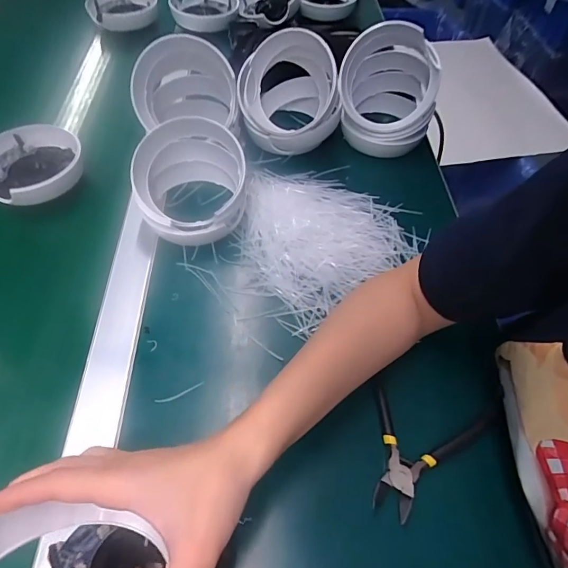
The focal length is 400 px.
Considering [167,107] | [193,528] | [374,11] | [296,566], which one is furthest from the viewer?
[374,11]

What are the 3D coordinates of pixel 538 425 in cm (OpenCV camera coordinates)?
(16.2, 9.0, 25.7)

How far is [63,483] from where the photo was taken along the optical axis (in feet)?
0.699

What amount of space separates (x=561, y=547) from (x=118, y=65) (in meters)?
0.935

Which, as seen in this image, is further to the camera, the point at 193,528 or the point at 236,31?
the point at 236,31

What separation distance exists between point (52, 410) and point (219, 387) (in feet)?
3.014

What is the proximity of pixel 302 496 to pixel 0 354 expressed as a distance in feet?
2.947

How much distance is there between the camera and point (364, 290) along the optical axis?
13.33 inches

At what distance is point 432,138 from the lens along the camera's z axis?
1.889ft

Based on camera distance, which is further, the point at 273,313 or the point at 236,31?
the point at 236,31

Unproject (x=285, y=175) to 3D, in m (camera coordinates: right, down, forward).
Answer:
(0.002, -0.137, 0.509)

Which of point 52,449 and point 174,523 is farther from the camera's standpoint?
point 52,449

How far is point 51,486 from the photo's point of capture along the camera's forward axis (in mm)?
212

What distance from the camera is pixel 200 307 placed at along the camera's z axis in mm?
402

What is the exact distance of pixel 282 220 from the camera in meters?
0.453

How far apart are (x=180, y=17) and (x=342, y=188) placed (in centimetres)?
45.3

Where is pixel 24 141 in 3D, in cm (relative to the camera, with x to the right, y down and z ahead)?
(-32.0, -17.6, 49.7)

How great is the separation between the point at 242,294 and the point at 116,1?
688 millimetres

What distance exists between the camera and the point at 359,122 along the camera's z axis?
0.512 m

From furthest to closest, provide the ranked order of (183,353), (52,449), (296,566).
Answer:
(52,449) > (183,353) > (296,566)

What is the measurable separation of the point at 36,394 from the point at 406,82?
1.095 meters

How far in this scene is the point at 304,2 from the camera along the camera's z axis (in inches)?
27.98

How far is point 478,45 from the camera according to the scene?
1.069 metres
